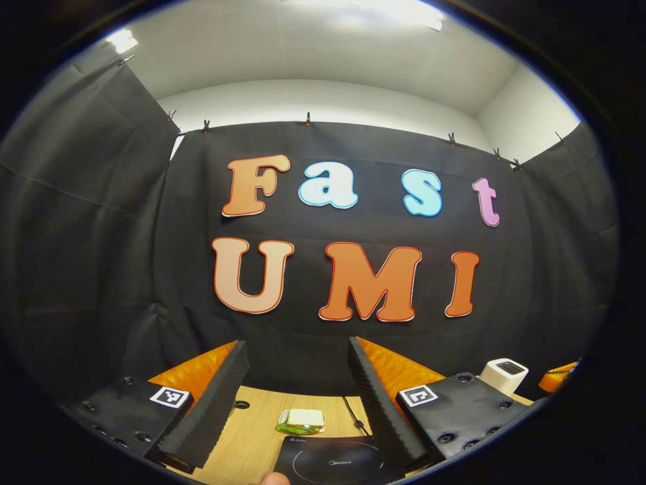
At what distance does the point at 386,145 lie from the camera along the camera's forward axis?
95.4cm

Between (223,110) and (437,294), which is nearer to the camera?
(437,294)

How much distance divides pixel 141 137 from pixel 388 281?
127.6cm

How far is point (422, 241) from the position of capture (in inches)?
32.45

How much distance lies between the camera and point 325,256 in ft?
2.65

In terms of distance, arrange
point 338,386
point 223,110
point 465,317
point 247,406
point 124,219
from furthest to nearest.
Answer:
point 223,110
point 465,317
point 338,386
point 124,219
point 247,406

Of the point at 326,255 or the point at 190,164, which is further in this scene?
the point at 190,164

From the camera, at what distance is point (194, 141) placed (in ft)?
3.10

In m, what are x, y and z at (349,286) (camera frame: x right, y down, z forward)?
(0.101, 0.184, 0.779)

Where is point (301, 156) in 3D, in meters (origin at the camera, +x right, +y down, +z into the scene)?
(-0.089, -0.461, 0.941)

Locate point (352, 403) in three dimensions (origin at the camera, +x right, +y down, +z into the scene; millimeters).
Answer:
(141, 666, 574)

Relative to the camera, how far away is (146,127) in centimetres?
59.7

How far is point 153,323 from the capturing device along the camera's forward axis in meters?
0.66

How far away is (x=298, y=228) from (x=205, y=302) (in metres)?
0.53

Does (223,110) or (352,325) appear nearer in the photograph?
(352,325)

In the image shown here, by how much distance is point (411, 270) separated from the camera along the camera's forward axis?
0.80 metres

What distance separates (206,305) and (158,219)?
521 mm

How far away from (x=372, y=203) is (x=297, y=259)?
0.40 metres

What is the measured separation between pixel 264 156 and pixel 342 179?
1.323 ft

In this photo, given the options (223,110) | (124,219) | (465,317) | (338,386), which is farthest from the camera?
(223,110)

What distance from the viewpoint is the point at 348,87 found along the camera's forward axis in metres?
1.27

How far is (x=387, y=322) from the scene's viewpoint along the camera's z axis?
0.76 metres

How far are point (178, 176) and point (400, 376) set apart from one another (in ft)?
3.93
